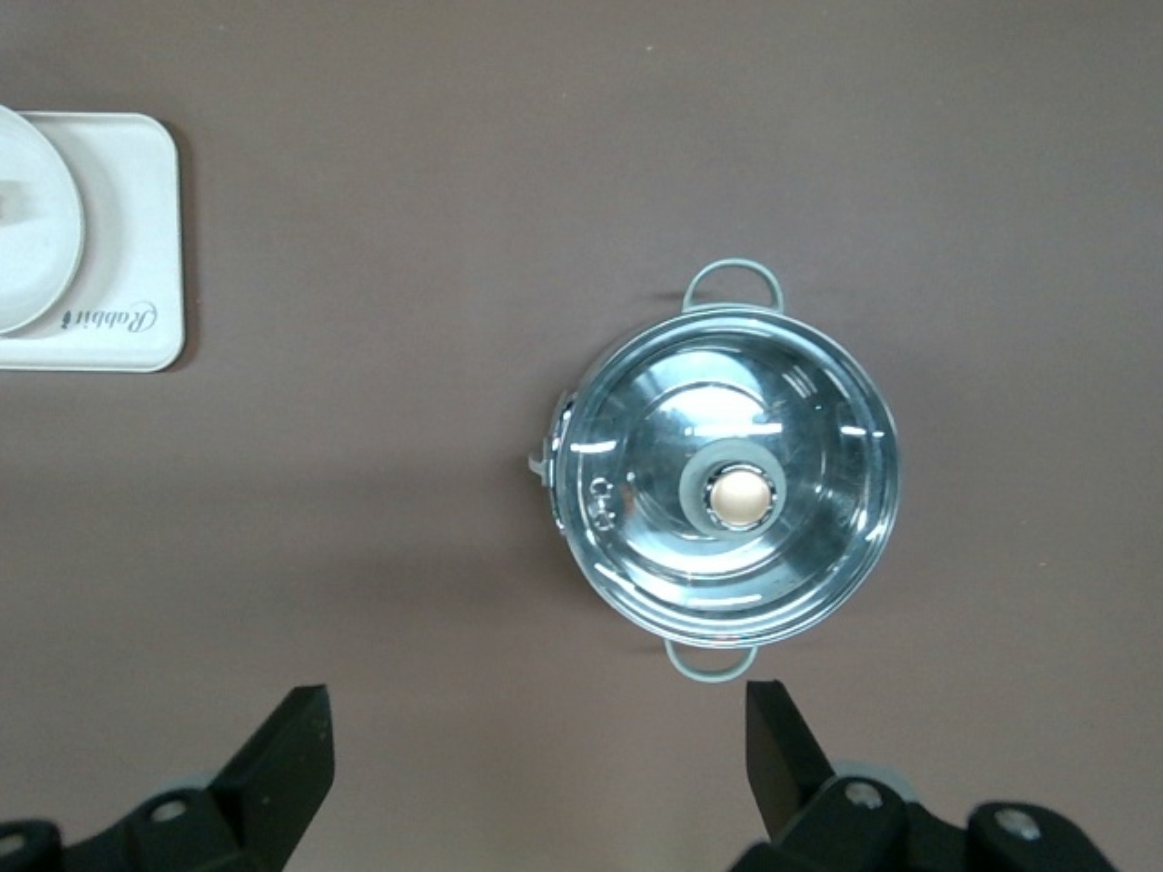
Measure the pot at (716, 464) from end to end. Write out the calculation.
Physical size ≈ 24.1 cm
Endpoints: (596, 591), (855, 363)
Size in pixels = √((855 - 596)² + (591 - 363)²) = 345 px
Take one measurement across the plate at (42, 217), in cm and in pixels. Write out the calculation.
Physical size ≈ 15.5 cm
Endpoints: (41, 135), (41, 315)
Size in pixels = 315 - 135 = 180 px
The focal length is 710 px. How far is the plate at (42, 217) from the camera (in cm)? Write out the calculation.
Depth = focal length × physical size / size in pixels = 710 × 15.5 / 180 = 61.1 cm
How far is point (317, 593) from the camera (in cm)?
64.7
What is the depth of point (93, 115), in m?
0.604
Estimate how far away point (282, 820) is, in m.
0.124
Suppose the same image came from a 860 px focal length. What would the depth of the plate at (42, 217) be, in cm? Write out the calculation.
Depth = focal length × physical size / size in pixels = 860 × 15.5 / 180 = 74.1 cm
